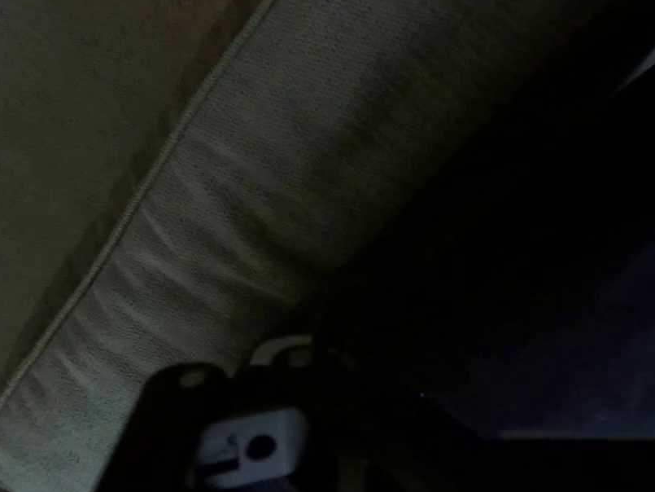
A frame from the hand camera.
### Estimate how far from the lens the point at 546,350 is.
approximately 25.5 cm

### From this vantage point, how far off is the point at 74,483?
approximately 48.1 cm

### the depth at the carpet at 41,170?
approximately 88.3 cm

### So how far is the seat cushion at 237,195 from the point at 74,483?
approximately 26.6 cm

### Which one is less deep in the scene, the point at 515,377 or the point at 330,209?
the point at 515,377

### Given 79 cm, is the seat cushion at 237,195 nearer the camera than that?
yep

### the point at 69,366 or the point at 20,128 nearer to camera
the point at 69,366

